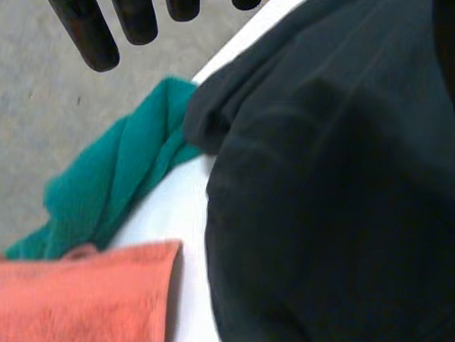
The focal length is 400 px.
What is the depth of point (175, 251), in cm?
27.8
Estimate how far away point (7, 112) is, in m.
0.569
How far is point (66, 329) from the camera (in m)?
0.229
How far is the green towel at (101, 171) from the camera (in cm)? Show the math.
Real span ≈ 7.1 cm
Edges: (82, 152), (134, 204)
Apparent span = √((134 - 82)² + (204 - 152)²) = 74 px
Depth = focal length · real span / apparent span = 400 · 7.1 / 74 = 38.4 cm
